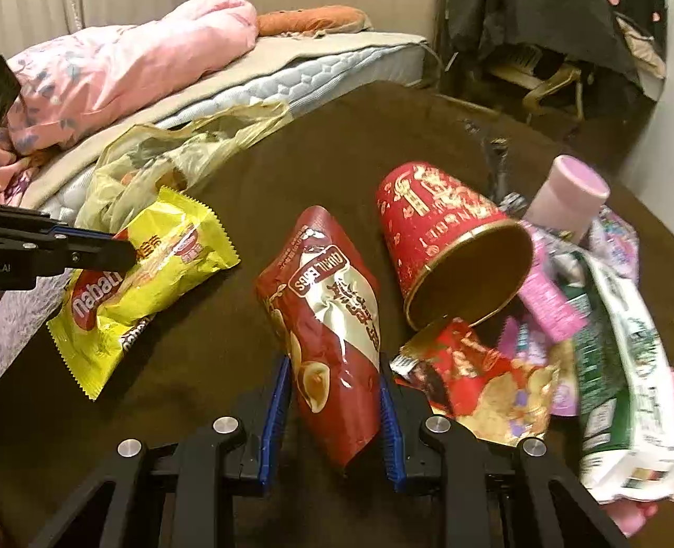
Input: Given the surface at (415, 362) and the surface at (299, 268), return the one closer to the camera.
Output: The surface at (299, 268).
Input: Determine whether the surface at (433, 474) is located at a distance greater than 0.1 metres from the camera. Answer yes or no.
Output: No.
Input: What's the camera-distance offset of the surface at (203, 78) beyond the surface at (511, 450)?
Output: 0.460 metres.
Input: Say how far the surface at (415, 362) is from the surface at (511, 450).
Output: 0.068 metres.
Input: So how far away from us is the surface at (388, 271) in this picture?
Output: 0.192 metres.
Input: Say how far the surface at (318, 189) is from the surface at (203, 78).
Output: 0.507 metres.
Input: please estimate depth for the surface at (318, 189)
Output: 0.241 metres.
